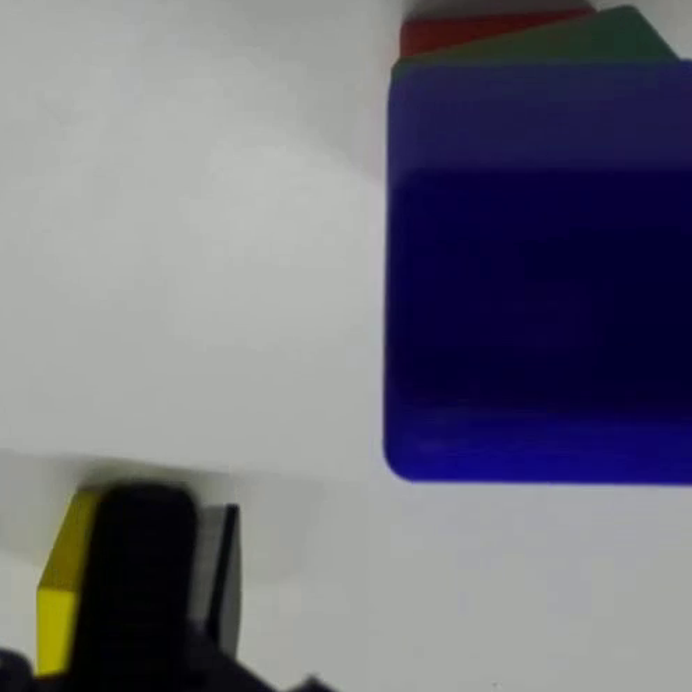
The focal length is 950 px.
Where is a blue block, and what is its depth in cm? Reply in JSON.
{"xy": [599, 196], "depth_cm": 11.5}
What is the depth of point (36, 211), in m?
0.283
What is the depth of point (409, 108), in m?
0.135
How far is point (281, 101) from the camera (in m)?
0.259
